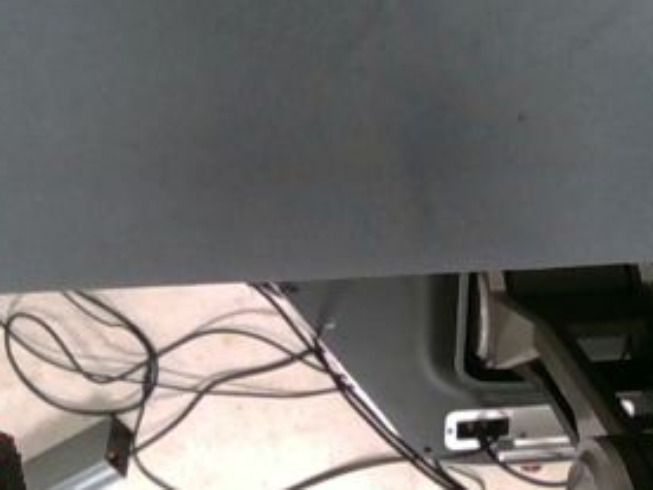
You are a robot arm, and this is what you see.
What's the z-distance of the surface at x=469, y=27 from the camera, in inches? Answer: The surface at x=469, y=27 sits about 7.9 inches away.
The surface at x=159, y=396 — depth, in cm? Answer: Depth: 135.7 centimetres.
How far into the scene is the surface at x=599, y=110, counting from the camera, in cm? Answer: It's 21.3 centimetres away.
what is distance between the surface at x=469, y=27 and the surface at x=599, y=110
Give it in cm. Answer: Just about 3.8 centimetres.
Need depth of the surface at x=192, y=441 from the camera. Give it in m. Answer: It's 1.410 metres away.
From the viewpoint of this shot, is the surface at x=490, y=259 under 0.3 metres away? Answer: Yes.
